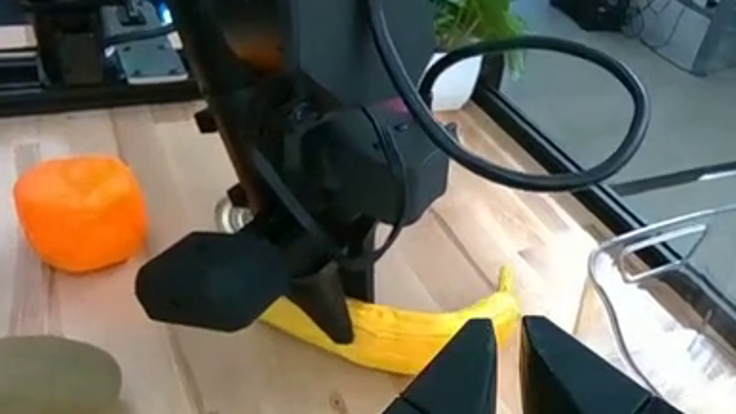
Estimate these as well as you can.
range to the point at (52, 329) (centimeters): 38.6
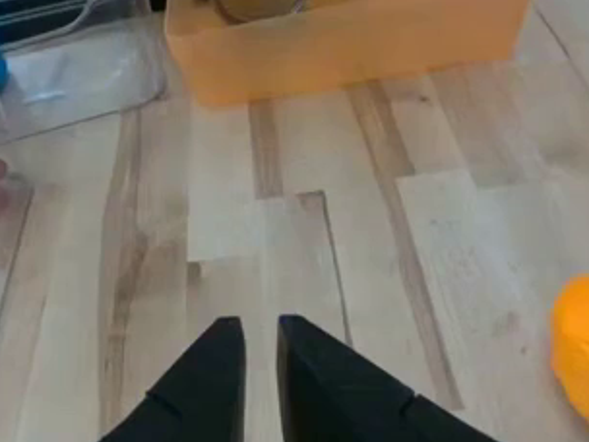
range to the point at (76, 431) (centimeters): 30.4
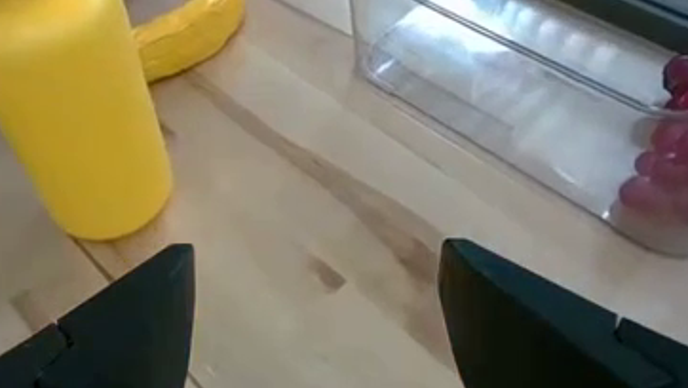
range to the point at (597, 248) (centimeters): 32.6
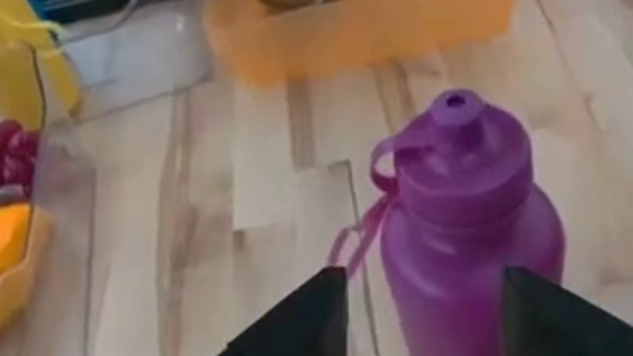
range to the point at (341, 343) (centimeters): 9.0
